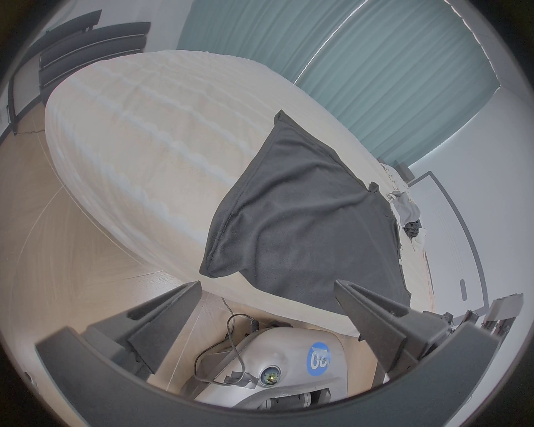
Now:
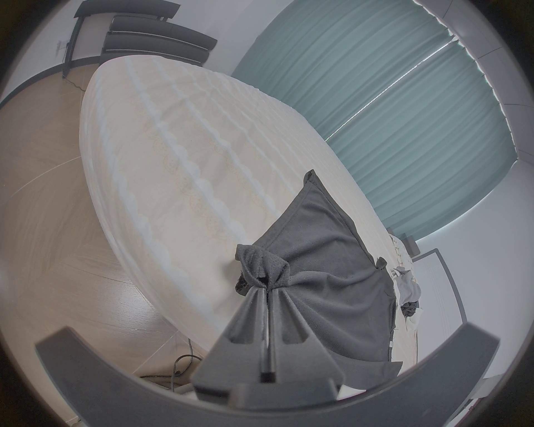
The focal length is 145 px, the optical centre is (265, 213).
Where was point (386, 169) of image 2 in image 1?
[363, 99]
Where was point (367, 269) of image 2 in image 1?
[359, 193]
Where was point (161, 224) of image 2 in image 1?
[153, 185]
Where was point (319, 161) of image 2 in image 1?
[287, 101]
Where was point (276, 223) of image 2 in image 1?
[252, 160]
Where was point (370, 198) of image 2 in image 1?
[354, 130]
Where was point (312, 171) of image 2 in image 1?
[281, 111]
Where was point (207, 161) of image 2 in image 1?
[175, 126]
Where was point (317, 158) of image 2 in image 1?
[285, 99]
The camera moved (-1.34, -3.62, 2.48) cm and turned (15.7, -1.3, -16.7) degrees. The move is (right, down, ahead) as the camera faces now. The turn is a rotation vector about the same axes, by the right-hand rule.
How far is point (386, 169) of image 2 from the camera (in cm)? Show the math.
Same point in image 1: (363, 99)
Lens distortion: too large to triangulate
Depth: about 122.1 cm
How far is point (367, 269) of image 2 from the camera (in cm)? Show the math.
Same point in image 1: (359, 193)
Lens distortion: too large to triangulate
Depth: about 32.8 cm
